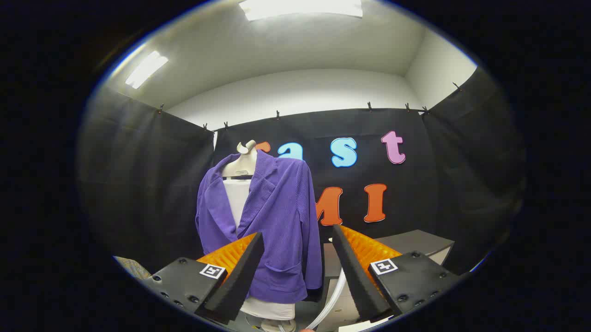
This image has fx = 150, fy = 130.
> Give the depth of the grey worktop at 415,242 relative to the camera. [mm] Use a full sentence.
Measured from the camera, the grey worktop at 415,242 is 444 mm away.
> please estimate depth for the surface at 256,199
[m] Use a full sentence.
From the lens, the surface at 256,199 is about 0.427 m away.
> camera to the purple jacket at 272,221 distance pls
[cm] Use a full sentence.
The z-distance from the camera to the purple jacket at 272,221 is 40.5 cm.
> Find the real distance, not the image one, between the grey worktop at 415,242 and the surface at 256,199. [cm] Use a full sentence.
The actual distance between the grey worktop at 415,242 and the surface at 256,199 is close to 69.8 cm.
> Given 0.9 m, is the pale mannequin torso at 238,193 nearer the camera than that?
yes
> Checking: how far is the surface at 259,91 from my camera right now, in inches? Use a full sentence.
Along the camera's viewing axis, the surface at 259,91 is 75.5 in out.
